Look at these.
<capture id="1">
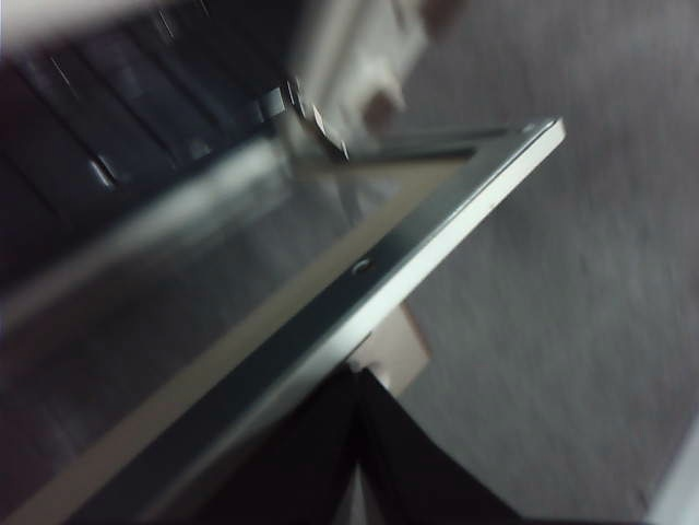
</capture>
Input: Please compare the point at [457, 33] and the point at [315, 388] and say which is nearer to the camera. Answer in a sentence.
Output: Looking at the point at [457, 33] and the point at [315, 388], what sits nearer the lens is the point at [315, 388].
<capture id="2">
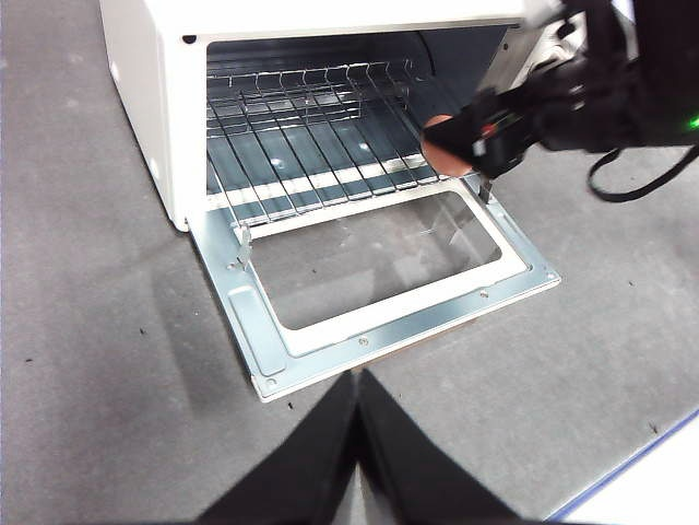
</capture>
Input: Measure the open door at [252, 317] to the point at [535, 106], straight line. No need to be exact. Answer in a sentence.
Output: The open door at [252, 317] and the point at [535, 106] are 25 cm apart.
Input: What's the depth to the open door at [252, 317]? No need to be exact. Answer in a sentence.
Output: From where the picture was taken, the open door at [252, 317] is about 36 cm away.
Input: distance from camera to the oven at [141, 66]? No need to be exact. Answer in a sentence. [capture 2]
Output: The camera sees the oven at [141, 66] at a depth of 33 cm.
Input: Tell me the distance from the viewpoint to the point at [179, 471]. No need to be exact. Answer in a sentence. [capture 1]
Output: The distance between the lens and the point at [179, 471] is 8 cm.
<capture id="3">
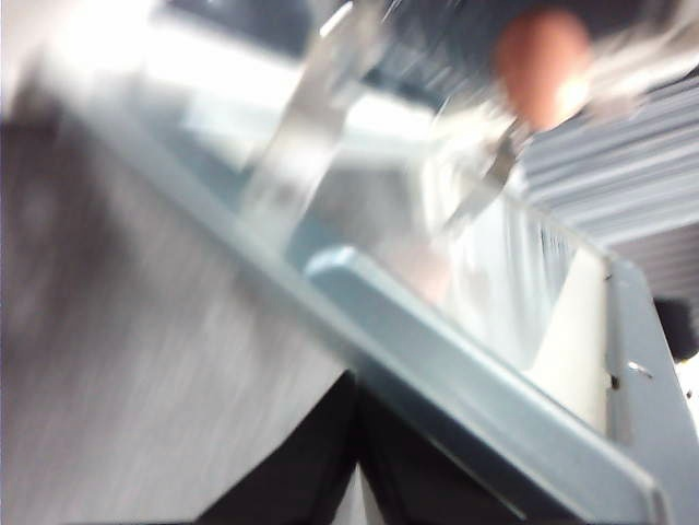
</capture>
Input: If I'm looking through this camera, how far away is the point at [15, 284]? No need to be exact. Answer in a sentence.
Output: The depth of the point at [15, 284] is 14 cm.
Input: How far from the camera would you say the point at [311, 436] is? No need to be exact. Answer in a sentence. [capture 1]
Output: The z-distance from the camera to the point at [311, 436] is 9 cm.
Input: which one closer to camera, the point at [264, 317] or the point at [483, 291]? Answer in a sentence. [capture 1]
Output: Between the point at [264, 317] and the point at [483, 291], the one closer to the camera is the point at [264, 317].
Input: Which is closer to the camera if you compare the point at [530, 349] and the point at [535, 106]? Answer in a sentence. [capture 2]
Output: Depth-wise, of the point at [530, 349] and the point at [535, 106], the nearer is the point at [535, 106].
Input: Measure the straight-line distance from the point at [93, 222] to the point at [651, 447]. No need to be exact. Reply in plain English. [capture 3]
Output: Straight-line distance, the point at [93, 222] to the point at [651, 447]: 19 cm.
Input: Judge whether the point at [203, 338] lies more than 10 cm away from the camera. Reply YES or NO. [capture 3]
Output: YES.
